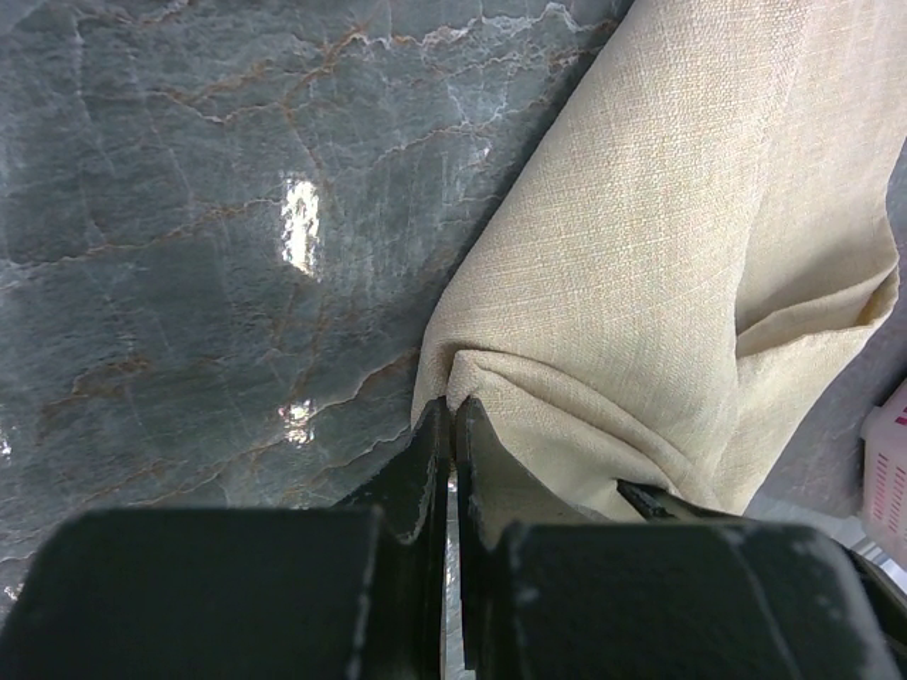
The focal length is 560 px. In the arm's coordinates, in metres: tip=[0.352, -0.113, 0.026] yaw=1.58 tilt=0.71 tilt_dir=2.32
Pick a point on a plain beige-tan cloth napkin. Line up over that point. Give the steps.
Plain beige-tan cloth napkin: at (668, 268)
Spot straight below the gripper: (420, 382)
Offset right in the image ≈ 0.064 m
Offset up in the image ≈ 0.032 m
Image right, in the arm's axes = (cos(yaw), sin(yaw)) = (cos(1.58), sin(1.58)) = (-0.009, 1.000)
Image up, in the arm's axes = (-sin(yaw), cos(yaw)) = (-1.000, -0.009)
Move = offset right × image right + offset up × image up = 0.064 × (-0.009, 1.000) + 0.032 × (-1.000, -0.009) = (-0.033, 0.064) m
Target = tip + move = (0.352, -0.113) + (-0.033, 0.064) = (0.319, -0.049) m
Distance to move = √((-0.033)² + 0.064²) = 0.072 m
Already lined up (within 0.02 m)? 0.072 ≥ 0.02, so no
